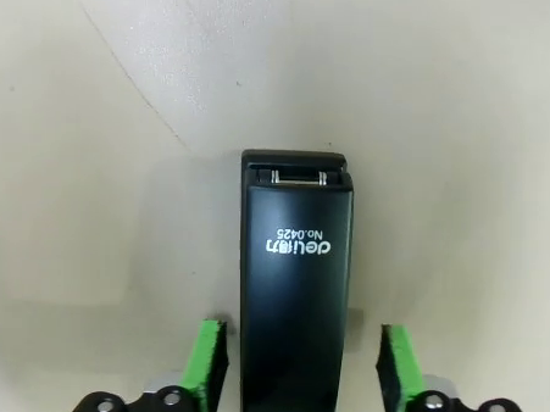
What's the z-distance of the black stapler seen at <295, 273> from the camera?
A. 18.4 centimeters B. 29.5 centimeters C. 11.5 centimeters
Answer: C.
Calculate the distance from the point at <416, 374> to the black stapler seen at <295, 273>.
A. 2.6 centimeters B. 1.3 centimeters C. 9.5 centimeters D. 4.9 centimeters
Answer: D.
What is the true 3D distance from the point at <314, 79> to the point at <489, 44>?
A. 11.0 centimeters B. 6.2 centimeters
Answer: B.
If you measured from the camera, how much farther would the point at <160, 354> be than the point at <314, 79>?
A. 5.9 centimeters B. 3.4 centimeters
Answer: B.
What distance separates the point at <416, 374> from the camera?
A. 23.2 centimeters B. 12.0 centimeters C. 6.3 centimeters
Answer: B.
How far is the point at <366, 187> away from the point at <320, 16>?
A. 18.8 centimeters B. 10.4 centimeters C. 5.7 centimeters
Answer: C.
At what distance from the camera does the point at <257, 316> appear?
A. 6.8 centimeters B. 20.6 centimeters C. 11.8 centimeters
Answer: C.
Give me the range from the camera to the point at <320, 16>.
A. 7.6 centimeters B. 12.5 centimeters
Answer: B.
